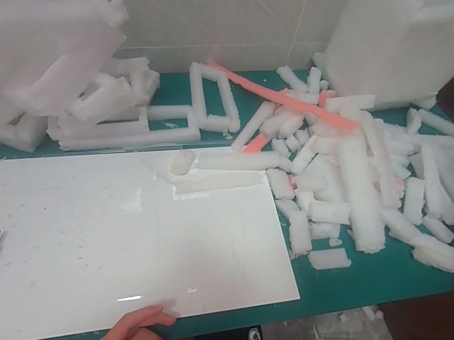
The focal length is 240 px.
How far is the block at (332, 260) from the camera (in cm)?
39.9
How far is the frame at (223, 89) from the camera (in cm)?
56.8
